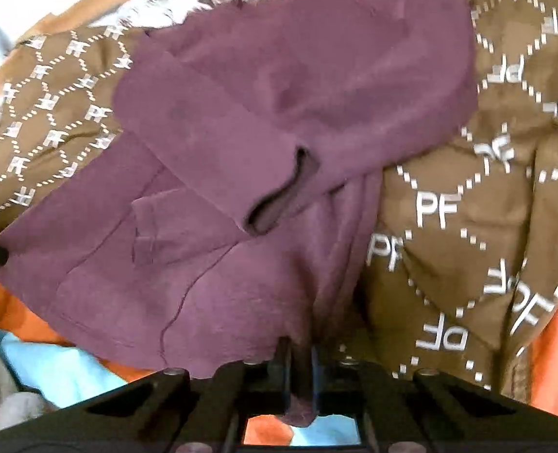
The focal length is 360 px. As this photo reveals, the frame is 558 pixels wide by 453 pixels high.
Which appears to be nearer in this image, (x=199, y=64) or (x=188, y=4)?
(x=199, y=64)

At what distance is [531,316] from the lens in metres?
0.15

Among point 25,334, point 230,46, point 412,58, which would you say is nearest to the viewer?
point 412,58

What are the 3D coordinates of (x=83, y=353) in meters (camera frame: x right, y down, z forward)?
(-0.166, 0.101, 0.260)

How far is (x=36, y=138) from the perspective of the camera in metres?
0.45

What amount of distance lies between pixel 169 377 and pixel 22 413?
0.28 meters

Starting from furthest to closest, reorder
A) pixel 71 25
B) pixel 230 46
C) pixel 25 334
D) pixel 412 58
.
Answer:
1. pixel 71 25
2. pixel 230 46
3. pixel 25 334
4. pixel 412 58

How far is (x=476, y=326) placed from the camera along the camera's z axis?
0.614 feet

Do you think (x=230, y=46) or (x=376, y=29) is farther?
(x=230, y=46)

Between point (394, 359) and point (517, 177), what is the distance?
0.16m

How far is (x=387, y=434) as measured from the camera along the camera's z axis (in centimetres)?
5.7

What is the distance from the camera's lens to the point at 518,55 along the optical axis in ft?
0.80

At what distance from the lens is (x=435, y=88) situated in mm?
264

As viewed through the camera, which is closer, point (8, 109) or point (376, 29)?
point (376, 29)

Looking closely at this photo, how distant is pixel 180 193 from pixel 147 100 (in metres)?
0.19

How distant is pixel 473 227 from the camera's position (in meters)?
0.23

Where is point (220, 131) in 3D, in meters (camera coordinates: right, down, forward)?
(-0.060, -0.097, 0.361)

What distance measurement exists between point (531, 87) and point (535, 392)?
0.762 ft

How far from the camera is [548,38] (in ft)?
0.72

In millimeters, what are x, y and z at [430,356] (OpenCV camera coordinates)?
(92, 78, 199)

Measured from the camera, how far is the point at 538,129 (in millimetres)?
198

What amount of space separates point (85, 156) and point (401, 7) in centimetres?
43.3

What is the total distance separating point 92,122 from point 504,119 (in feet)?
1.68
